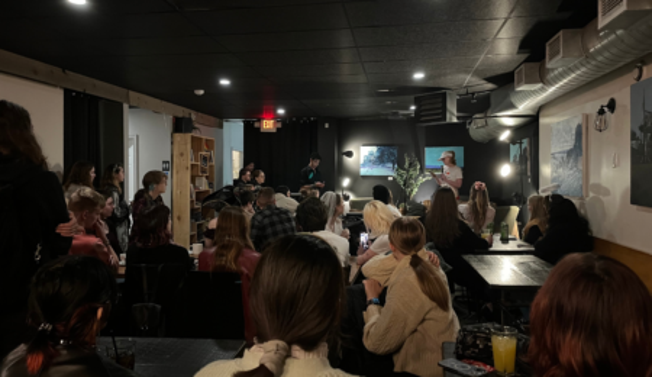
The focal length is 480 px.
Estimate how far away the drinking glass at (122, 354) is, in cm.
156.2
